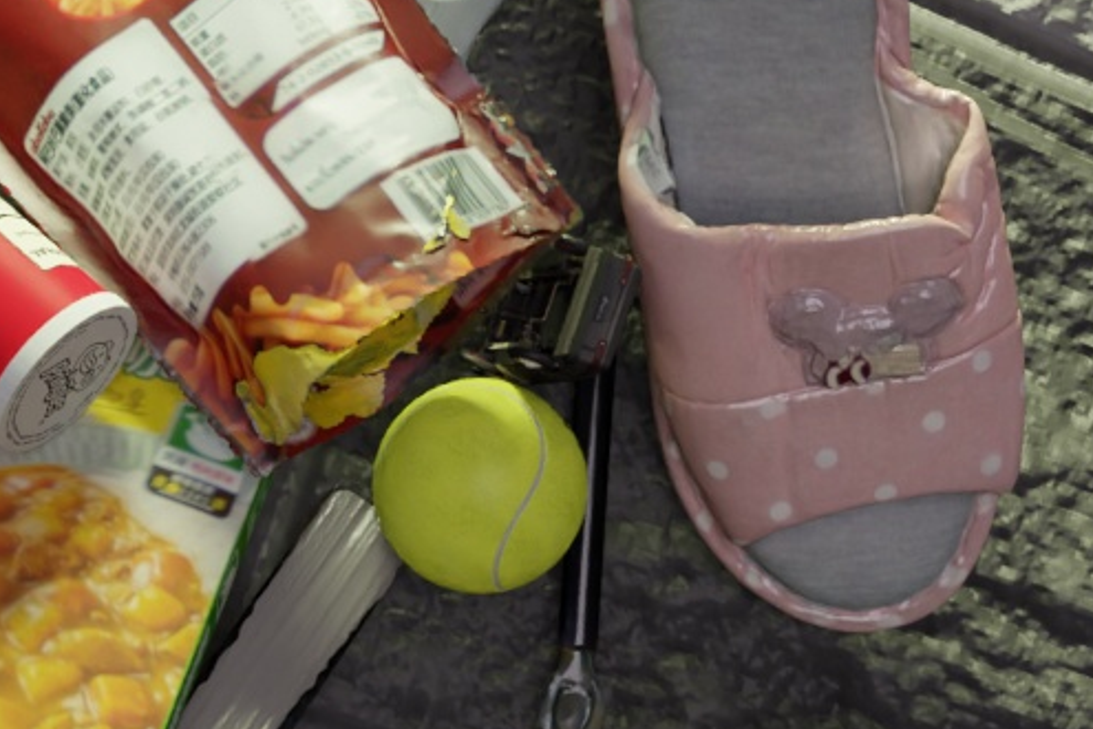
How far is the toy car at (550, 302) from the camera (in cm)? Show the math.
Edges: (463, 341), (624, 339)
Physical size ≈ 4.8 cm
Apparent size = sqrt((624 - 463)^2 + (341 - 339)^2) = 161 px
Focal length ≈ 2030 px
Distance from the camera = focal length * physical size / apparent size = 2030 * 4.8 / 161 = 60.5 cm
